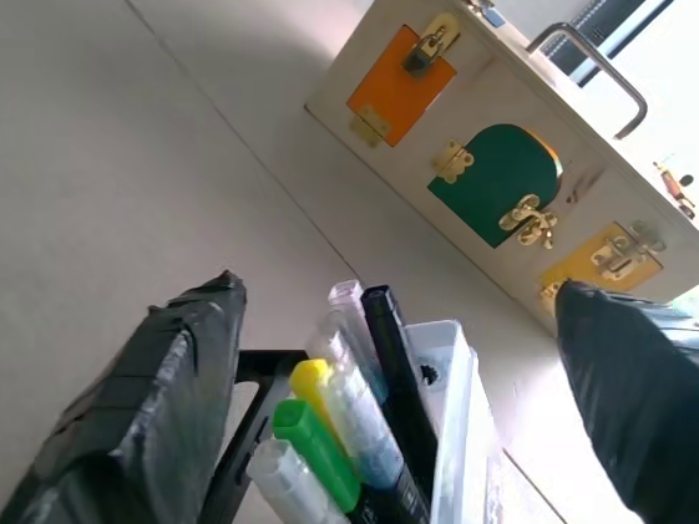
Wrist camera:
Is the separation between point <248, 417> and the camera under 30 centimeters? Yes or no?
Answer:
yes
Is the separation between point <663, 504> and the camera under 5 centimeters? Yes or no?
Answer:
no
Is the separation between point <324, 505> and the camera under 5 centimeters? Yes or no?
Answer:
no
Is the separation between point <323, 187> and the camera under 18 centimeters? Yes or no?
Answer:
no
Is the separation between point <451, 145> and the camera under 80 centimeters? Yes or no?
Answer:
yes
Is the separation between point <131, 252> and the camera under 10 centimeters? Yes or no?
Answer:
no
